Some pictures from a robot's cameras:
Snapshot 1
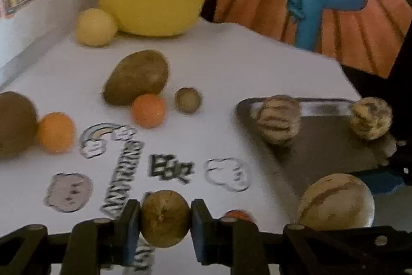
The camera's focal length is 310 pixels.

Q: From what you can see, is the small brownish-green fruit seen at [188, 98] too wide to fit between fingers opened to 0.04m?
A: no
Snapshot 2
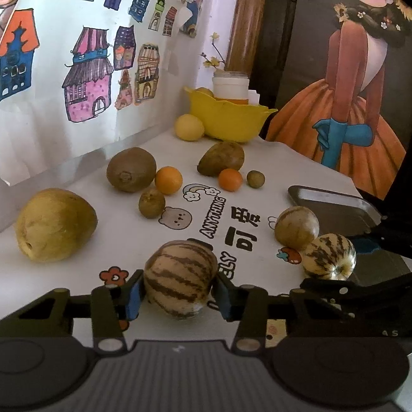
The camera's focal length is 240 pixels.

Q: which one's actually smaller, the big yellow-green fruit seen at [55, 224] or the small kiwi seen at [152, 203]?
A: small kiwi
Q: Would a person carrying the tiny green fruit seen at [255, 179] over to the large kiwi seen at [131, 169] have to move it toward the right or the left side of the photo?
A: left
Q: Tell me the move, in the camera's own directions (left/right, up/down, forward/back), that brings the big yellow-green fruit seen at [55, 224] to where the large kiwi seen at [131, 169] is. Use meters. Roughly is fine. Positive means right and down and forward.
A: (0.03, -0.06, 0.10)
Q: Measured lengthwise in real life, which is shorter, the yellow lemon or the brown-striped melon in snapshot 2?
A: brown-striped melon
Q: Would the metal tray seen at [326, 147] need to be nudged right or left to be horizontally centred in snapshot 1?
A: left
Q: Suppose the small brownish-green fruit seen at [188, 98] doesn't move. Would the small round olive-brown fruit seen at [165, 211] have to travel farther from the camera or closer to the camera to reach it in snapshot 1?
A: farther
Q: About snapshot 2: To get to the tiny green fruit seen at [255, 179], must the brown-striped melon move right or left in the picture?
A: right
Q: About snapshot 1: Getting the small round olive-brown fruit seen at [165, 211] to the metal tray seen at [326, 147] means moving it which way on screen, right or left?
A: right
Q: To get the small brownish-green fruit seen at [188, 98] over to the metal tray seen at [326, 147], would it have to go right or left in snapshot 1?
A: right
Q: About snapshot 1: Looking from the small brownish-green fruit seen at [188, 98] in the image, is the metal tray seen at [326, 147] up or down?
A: down
